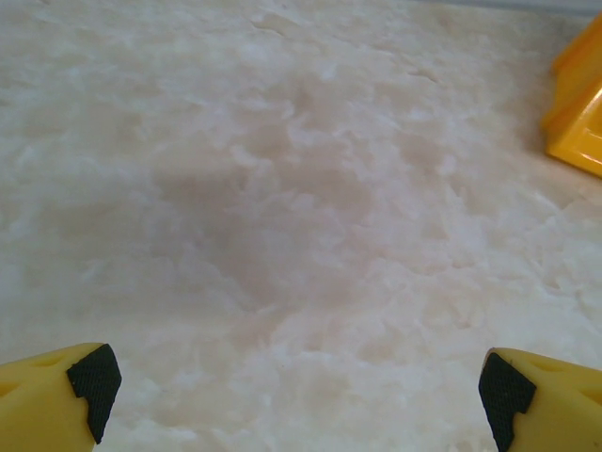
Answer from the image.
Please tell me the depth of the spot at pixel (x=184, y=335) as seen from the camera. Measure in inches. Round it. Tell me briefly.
9 in, roughly.

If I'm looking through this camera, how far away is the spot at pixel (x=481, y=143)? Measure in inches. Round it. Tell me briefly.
13 in.

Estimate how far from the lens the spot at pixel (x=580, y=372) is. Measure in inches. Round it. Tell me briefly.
Looks like 3 in.

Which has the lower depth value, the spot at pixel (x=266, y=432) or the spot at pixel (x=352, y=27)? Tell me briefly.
I'd say the spot at pixel (x=266, y=432).

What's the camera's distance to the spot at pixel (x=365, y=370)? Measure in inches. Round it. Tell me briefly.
It's roughly 9 in from the lens.

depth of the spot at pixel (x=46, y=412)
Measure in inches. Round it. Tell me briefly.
Looks like 3 in.

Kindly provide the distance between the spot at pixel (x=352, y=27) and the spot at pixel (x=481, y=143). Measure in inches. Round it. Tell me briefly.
Roughly 7 in in a straight line.

